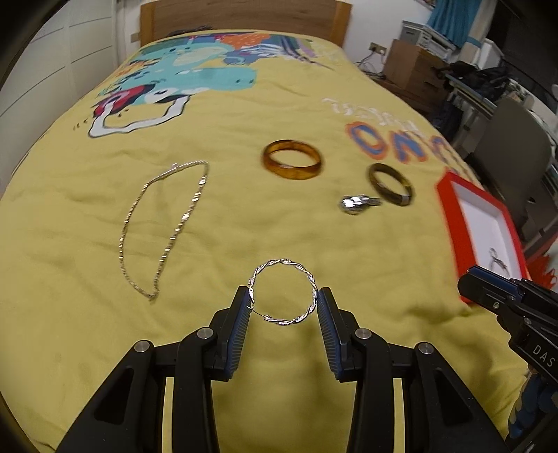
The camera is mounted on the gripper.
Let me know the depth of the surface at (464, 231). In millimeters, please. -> 207
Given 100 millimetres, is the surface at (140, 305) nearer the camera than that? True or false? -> false
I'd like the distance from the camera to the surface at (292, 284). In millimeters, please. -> 172
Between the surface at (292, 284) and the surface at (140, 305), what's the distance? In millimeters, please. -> 131
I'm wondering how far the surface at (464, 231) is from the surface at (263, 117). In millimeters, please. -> 343
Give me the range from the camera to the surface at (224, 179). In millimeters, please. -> 223
